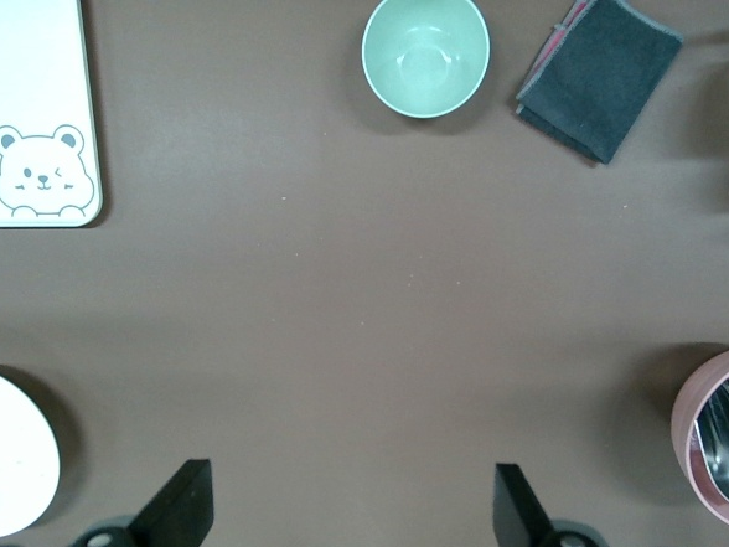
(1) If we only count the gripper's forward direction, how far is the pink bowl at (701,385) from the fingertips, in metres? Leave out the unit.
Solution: 0.302
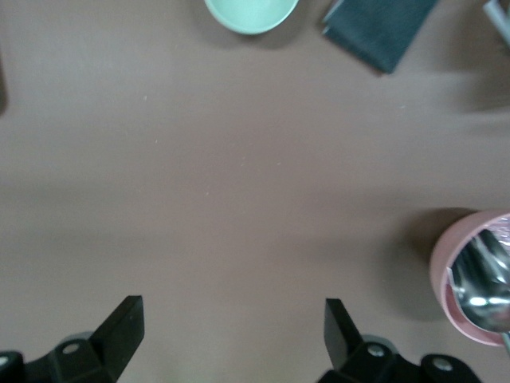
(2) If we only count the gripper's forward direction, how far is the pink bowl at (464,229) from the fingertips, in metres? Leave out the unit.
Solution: 0.244
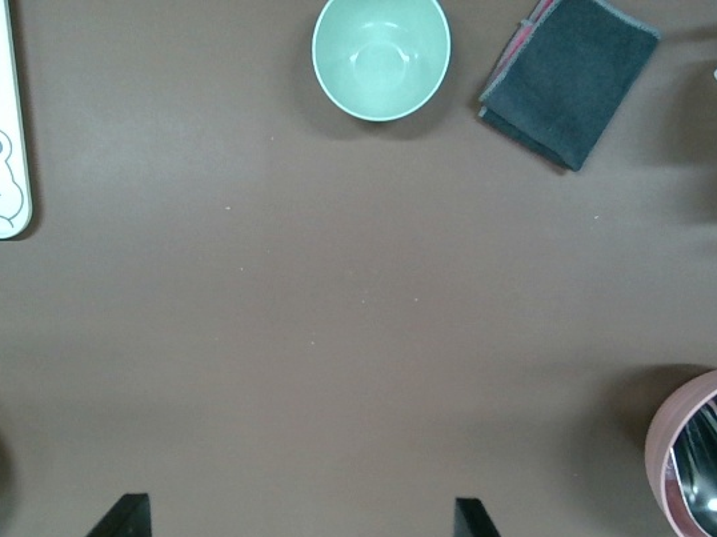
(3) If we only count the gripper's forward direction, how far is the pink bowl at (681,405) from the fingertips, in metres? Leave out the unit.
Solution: 0.297
